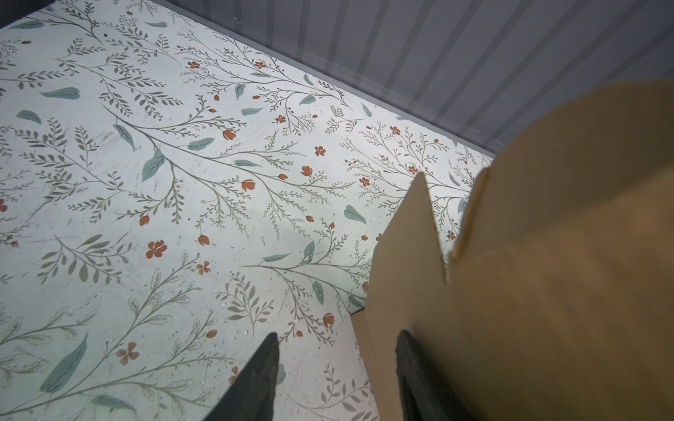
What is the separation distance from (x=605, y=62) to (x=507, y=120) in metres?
0.125

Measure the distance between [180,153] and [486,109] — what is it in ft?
1.585

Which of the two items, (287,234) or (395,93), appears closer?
(287,234)

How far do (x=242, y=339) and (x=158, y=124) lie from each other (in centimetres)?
24.8

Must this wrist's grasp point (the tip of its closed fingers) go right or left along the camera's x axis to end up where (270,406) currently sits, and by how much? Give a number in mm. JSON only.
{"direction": "left", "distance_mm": 23}

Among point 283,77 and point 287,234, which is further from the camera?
point 283,77

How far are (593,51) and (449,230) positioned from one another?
303 millimetres

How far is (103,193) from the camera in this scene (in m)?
0.228

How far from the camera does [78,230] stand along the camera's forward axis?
0.209 metres

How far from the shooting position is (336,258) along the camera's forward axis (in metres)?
0.266

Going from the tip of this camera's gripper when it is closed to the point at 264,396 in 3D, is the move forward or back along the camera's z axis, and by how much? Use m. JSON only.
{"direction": "back", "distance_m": 0.018}

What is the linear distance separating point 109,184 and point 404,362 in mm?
300

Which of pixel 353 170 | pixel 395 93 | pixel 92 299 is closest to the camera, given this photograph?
pixel 92 299

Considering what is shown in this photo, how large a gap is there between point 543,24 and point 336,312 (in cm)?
43.9

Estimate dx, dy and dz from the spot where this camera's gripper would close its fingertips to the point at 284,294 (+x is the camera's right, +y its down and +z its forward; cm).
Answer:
(-5.2, 2.6, 13.9)

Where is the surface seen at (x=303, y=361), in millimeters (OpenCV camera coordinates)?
(-30, 126, 212)

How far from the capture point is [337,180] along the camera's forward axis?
31.5 cm

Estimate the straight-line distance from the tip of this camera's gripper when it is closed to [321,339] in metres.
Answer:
0.146

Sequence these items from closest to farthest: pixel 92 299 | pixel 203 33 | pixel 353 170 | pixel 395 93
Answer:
pixel 92 299 < pixel 353 170 < pixel 203 33 < pixel 395 93

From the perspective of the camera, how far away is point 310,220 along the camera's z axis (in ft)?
0.911

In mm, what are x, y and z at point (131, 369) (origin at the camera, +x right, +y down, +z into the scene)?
(-157, 112, 179)

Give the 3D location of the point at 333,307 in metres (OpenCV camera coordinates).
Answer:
(-0.004, 0.092, 0.240)

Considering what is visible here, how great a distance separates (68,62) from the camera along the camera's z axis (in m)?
0.280

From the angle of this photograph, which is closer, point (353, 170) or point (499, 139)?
point (353, 170)

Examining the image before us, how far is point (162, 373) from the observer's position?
18.3 centimetres

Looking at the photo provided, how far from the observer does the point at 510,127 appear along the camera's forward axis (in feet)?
1.433

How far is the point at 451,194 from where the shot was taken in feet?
1.200
